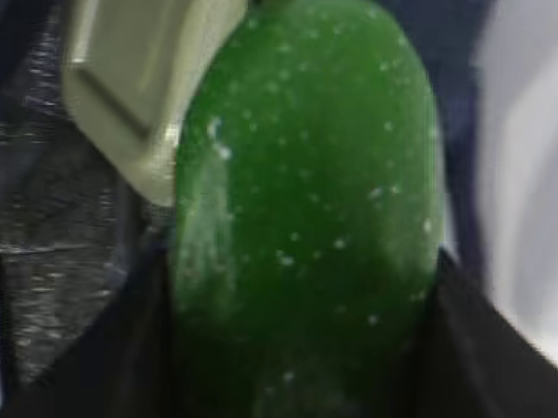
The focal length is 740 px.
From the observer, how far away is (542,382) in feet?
0.265

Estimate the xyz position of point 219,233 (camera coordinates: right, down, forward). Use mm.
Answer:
(-7, 3, 89)

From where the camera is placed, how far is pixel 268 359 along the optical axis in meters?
0.092

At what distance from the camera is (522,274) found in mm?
236

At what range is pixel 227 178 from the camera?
88 mm

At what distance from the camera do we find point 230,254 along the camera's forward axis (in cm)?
8.9

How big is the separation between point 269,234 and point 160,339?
0.067 feet

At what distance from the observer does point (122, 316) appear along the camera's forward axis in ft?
0.312

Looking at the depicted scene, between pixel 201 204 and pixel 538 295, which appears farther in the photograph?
pixel 538 295

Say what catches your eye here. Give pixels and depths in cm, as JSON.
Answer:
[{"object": "cucumber", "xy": [306, 231], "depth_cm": 8.6}]

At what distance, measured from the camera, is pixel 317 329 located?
0.297ft

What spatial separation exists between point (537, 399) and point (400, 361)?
0.024 m

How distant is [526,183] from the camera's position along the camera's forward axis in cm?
23.2

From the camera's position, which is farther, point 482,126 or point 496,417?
point 482,126

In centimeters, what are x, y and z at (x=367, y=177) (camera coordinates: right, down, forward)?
(1.0, -0.4, 8.7)

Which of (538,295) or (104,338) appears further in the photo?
(538,295)

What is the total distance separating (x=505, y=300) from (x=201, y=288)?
0.171 metres
